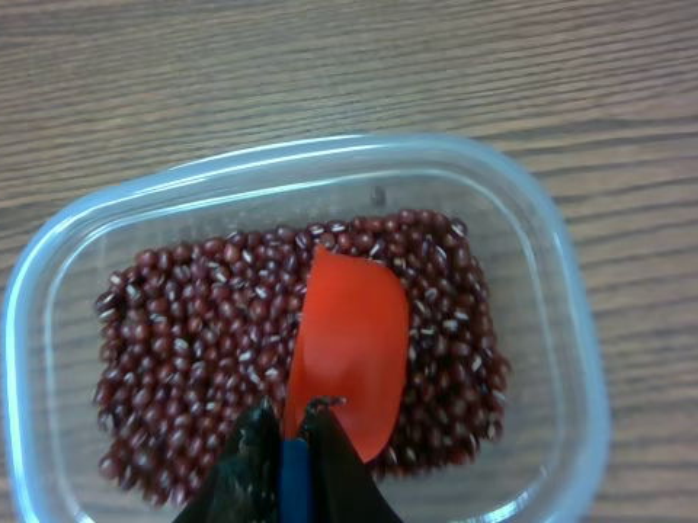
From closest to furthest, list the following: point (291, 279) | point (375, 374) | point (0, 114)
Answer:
1. point (375, 374)
2. point (291, 279)
3. point (0, 114)

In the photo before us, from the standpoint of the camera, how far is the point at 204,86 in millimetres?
210

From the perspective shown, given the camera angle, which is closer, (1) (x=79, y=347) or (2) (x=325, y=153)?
(2) (x=325, y=153)

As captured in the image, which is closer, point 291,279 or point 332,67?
point 291,279

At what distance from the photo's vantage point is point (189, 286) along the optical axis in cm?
16.4

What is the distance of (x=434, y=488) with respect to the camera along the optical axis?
6.52 inches

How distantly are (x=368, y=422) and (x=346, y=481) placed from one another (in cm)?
5.7

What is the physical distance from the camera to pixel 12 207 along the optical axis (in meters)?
0.202

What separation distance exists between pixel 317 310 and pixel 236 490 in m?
0.061

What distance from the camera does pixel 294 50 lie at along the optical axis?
212mm

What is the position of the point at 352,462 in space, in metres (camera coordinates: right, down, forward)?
(0.000, 0.029, 0.070)

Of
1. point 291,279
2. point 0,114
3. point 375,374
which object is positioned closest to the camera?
point 375,374

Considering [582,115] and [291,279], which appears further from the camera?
[582,115]

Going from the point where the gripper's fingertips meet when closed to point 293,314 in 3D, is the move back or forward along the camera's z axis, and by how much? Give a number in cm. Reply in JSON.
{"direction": "forward", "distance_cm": 6.7}

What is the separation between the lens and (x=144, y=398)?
156 millimetres

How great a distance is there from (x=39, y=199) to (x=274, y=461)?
0.193 meters

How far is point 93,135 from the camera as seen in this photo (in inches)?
8.12

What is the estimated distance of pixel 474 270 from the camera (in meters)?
0.164

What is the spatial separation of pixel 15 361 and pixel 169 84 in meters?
0.141

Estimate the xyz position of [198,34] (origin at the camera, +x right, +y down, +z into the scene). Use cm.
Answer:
(-7.0, -10.6, 21.3)

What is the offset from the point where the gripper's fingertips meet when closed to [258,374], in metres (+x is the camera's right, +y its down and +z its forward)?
(-0.021, 0.004, 0.064)

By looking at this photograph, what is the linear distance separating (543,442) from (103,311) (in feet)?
0.528

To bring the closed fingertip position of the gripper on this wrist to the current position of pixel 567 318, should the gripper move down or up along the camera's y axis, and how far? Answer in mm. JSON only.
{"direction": "up", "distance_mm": 20}

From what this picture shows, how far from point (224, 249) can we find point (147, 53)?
11.5 cm

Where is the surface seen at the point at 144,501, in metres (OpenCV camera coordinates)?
(-0.067, 0.079, 0.149)

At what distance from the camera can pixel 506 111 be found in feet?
0.686

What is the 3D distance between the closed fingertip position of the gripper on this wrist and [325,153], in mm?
71
